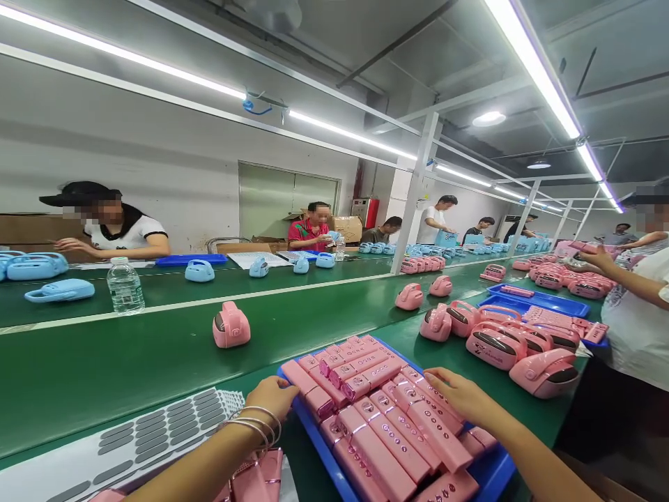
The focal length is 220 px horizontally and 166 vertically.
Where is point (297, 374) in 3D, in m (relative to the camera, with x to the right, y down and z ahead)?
(-0.068, 0.294, 0.383)

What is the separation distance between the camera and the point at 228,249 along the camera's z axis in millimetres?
2186

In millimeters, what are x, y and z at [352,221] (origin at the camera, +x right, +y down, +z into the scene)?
(289, -629, 3531)

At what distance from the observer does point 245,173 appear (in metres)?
3.132

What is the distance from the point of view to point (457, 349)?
23.05 inches

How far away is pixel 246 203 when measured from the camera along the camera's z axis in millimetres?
3386

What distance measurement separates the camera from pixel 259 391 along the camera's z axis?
0.290 m

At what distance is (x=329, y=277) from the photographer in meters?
1.413

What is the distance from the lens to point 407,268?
1359 millimetres

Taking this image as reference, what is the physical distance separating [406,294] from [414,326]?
154 mm

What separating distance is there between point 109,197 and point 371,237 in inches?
85.54

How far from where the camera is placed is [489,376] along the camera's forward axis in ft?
1.540

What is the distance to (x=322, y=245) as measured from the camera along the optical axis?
6.964 ft

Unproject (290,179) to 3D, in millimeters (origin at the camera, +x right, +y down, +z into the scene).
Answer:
(-717, -1547, 3573)

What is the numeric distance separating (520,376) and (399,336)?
0.880 ft

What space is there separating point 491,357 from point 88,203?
171.0 cm
